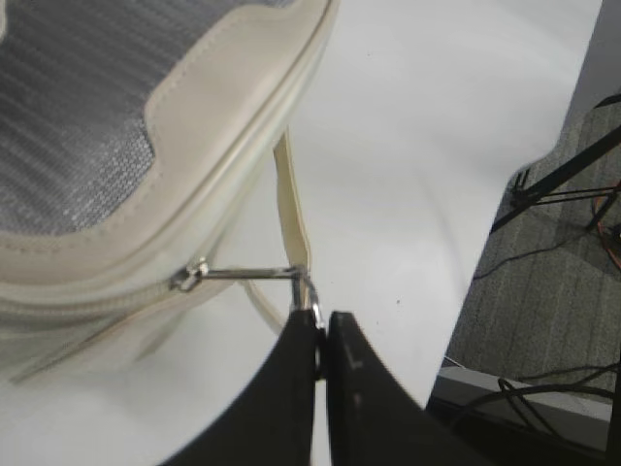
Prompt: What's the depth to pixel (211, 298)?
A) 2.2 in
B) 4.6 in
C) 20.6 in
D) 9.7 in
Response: D

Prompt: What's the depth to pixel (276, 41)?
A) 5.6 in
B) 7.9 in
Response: A

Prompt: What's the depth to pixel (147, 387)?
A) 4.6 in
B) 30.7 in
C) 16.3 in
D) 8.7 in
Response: D

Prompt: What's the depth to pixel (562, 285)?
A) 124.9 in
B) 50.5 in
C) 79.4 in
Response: B

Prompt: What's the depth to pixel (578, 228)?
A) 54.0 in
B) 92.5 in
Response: A

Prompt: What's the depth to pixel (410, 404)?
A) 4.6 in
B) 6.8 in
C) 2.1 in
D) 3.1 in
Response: D

